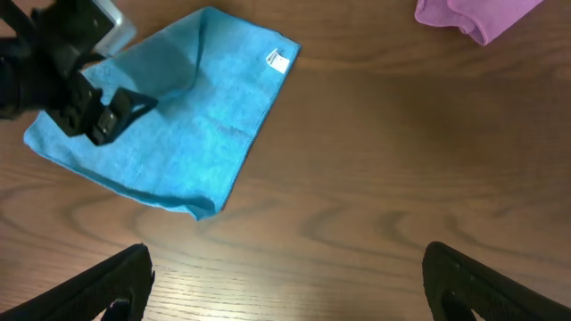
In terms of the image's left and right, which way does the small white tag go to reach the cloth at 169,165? left
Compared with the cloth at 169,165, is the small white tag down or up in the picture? up
